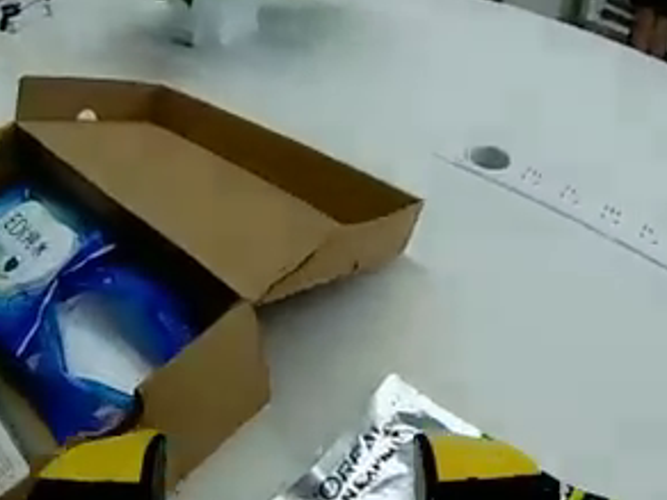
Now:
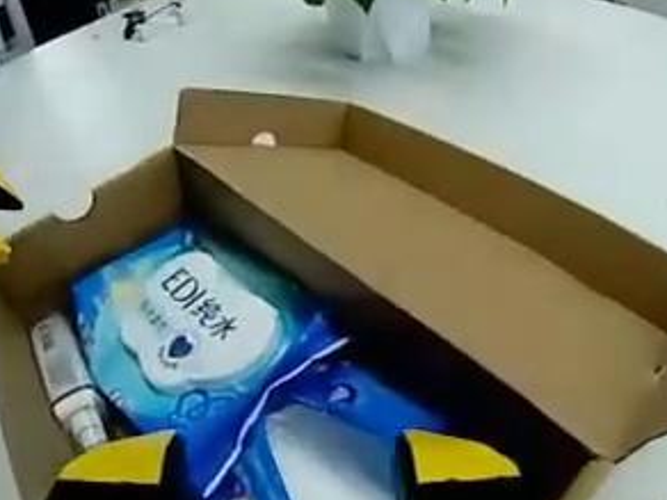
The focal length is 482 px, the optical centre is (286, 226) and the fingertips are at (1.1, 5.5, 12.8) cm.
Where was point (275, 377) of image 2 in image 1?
[63, 271]
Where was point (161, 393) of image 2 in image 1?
out of view
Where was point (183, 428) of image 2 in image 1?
[10, 316]
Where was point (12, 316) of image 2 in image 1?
out of view
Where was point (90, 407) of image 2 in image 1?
out of view
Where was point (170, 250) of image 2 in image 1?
[12, 201]
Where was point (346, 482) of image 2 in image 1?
[102, 335]
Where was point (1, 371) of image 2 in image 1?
out of view
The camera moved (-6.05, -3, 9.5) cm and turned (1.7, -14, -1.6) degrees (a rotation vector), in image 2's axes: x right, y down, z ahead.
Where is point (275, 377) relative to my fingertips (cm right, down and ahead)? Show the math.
Match in image 1: (63, 271)
Lens distortion: noticeable, but triangulation still works here
Without the rotation = (63, 271) rotated by (-1.7, 14, 1.6) degrees = (192, 277)
Parallax in y = 277 - 377 = -100 px
Pixels from centre = 277 - 226 = 51 px
Depth = (focal length * move down - pixels from centre * move ahead) / parallax = (482 * (-3) - 51 * 9.5) / (-100) = (-1446 - 484.5) / (-100) = -1930.5 / (-100) = 19.3 cm
Right of the camera: about -0.5 cm
Down from the camera: about 6.2 cm
Offset = (right, down, depth) - fingertips = (-0.5, 6.2, 19.3) - (1.1, 5.5, 12.8) = (-1.6, 0.7, 6.5) cm
Between the fingers? no
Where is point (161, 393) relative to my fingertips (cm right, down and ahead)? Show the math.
Match in image 1: out of view, so can't triangulate
Estimated depth: about 22.1 cm
Right of the camera: about -6.2 cm
Down from the camera: about 8.2 cm
Offset = (right, down, depth) - fingertips = (-6.2, 8.2, 22.1) - (1.1, 5.5, 12.8) = (-7.3, 2.7, 9.3) cm
Between the fingers? no
